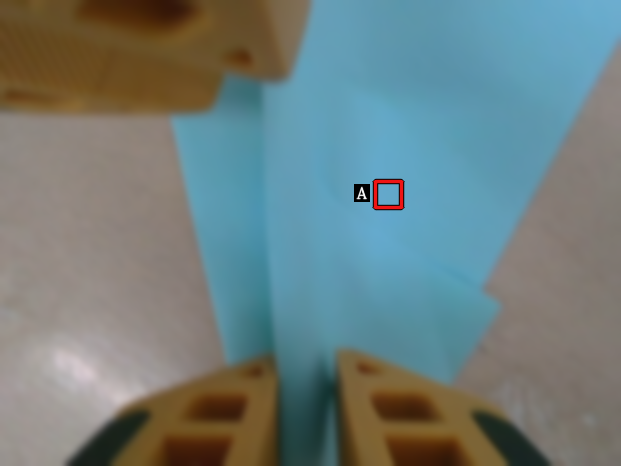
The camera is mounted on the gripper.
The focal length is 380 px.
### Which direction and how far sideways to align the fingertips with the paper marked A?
right: 2.1 centimeters

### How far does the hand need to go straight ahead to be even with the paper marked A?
3.0 centimeters

